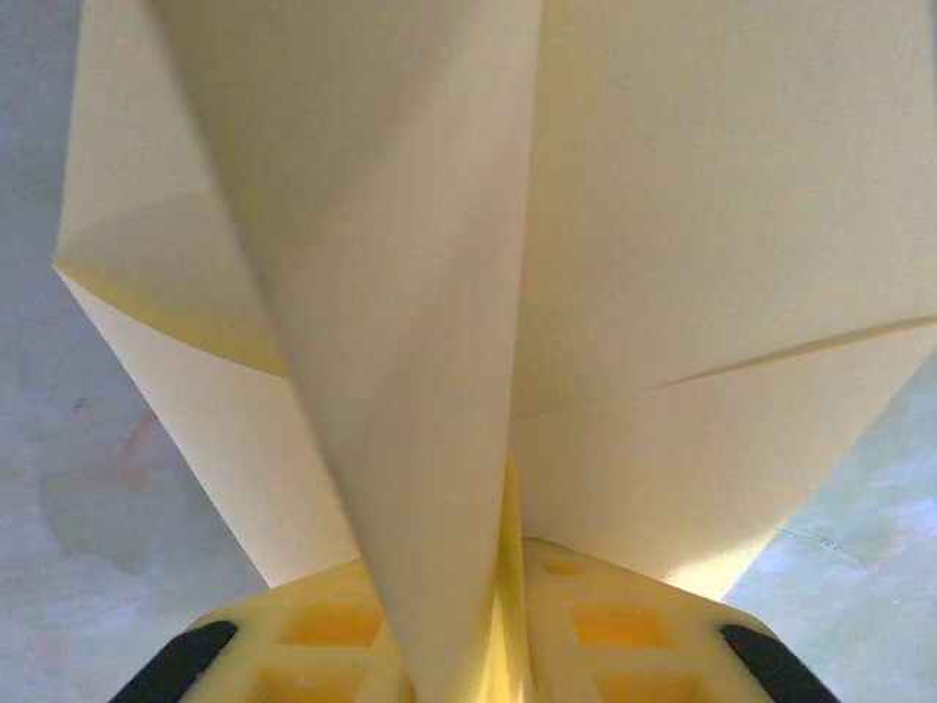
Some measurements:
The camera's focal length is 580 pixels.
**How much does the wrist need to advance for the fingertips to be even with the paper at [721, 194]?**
0.006 m

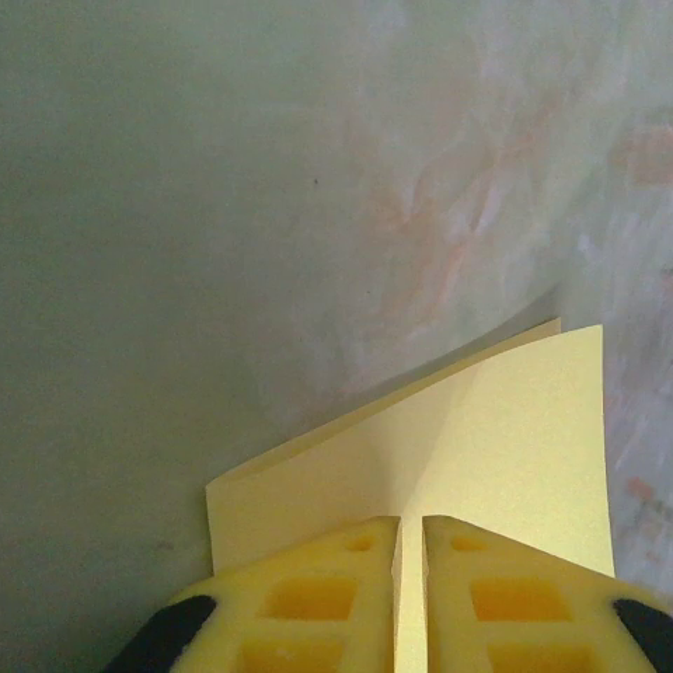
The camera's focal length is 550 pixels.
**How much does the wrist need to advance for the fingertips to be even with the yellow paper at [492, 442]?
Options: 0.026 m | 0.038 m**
0.026 m

